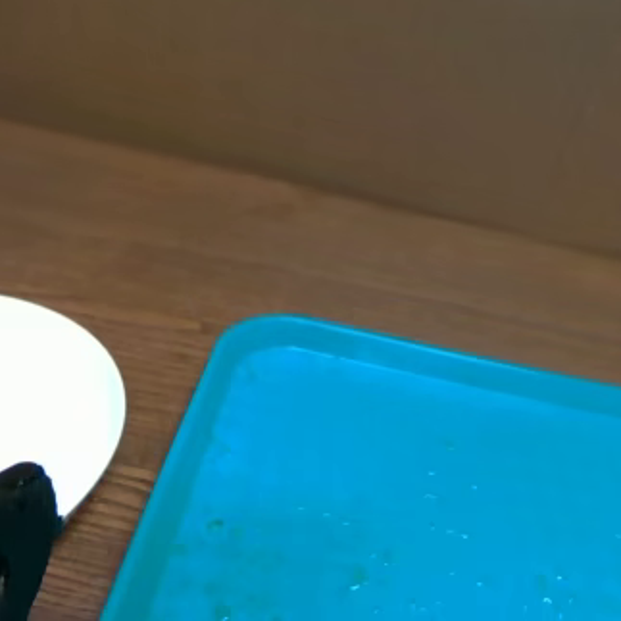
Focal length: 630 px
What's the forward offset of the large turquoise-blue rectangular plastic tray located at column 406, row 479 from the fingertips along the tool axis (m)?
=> about 0.170 m
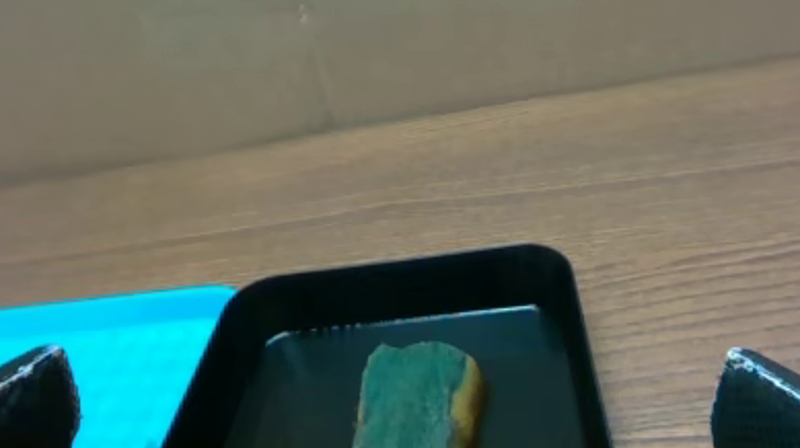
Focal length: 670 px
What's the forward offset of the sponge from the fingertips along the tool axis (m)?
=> about 0.155 m
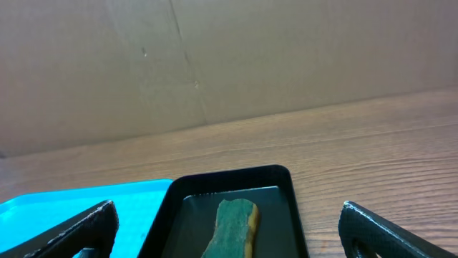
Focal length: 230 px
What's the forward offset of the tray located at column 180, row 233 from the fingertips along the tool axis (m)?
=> about 0.160 m
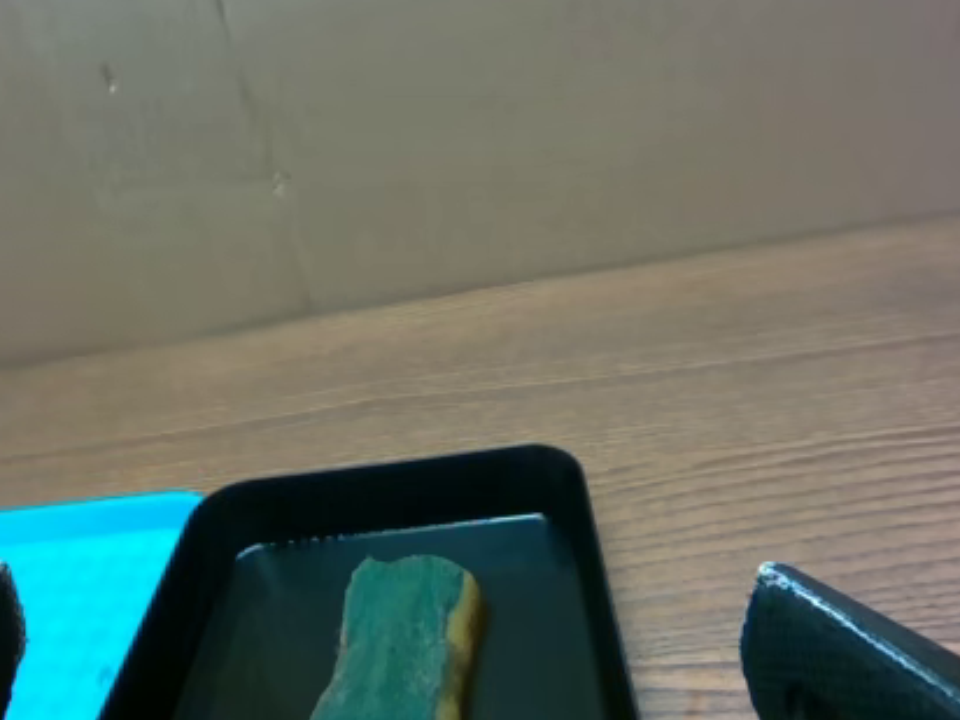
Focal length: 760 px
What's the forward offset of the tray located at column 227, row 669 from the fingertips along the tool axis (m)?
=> about 0.160 m
